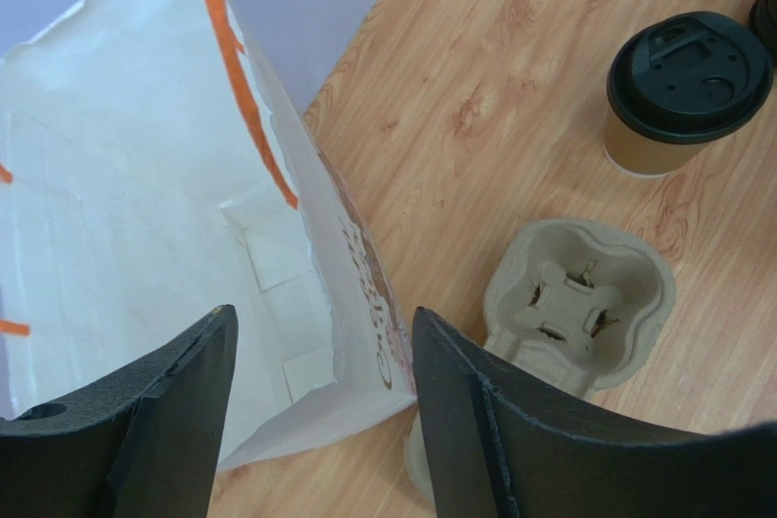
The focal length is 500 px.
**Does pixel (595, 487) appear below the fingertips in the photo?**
Yes.

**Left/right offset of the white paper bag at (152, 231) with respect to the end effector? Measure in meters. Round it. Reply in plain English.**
Compared with the fingertips, the white paper bag at (152, 231) sits off to the side by 0.12 meters to the left.

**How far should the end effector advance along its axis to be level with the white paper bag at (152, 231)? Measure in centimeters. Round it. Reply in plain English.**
Projected onto the approach axis, the distance from the fingertips to the white paper bag at (152, 231) comes to 14 centimeters.

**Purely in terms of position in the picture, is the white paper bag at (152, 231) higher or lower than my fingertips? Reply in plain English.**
In the picture, the white paper bag at (152, 231) appears higher than the fingertips.

